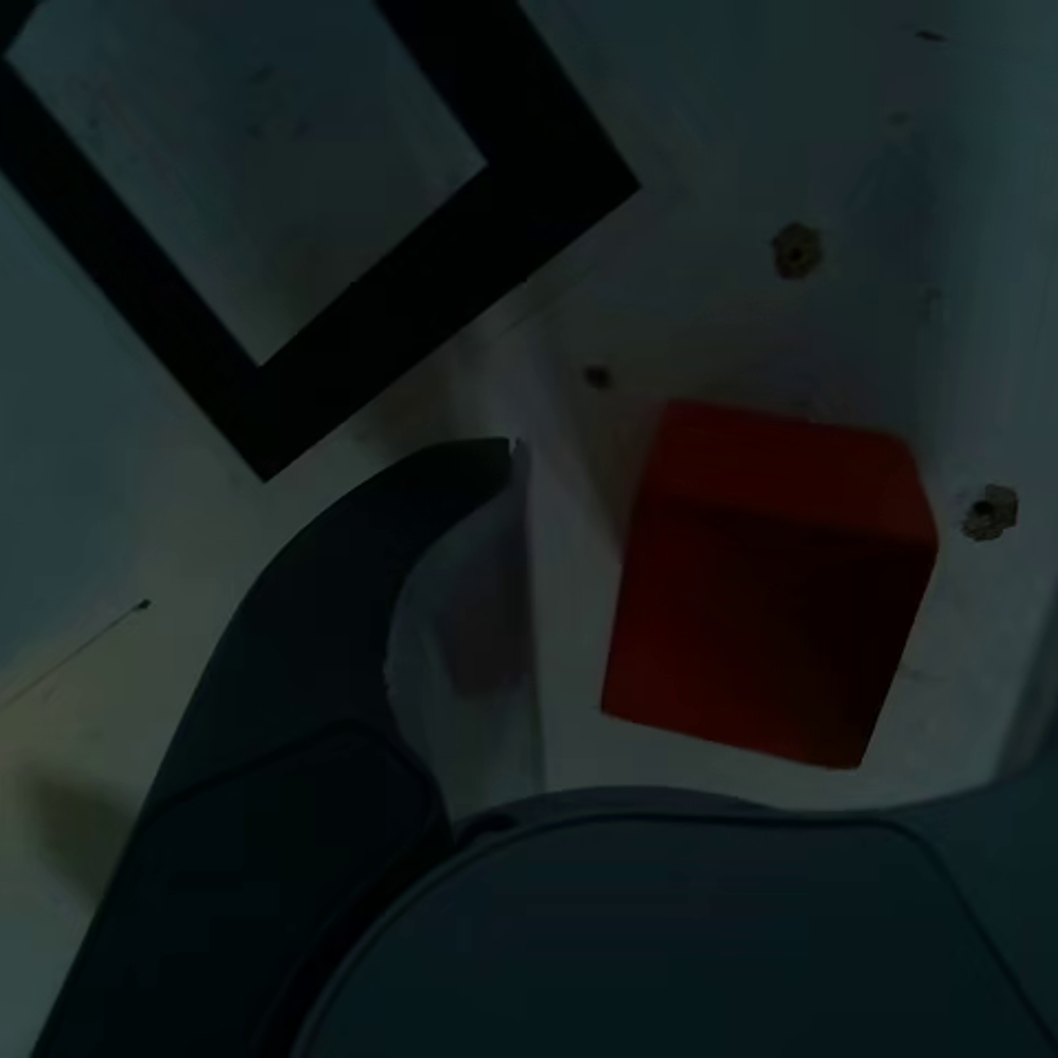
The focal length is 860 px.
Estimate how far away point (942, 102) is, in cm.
11.9
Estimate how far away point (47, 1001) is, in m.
0.310
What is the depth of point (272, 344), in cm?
16.4
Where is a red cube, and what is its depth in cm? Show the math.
Location: (770, 578)
Edges: (626, 546), (915, 615)
Apparent span = √((915 − 626)² + (615 − 546)²) = 297 px
True span ≈ 3.7 cm
Depth = focal length × true span ÷ apparent span = 860 × 3.7 ÷ 297 = 10.7 cm
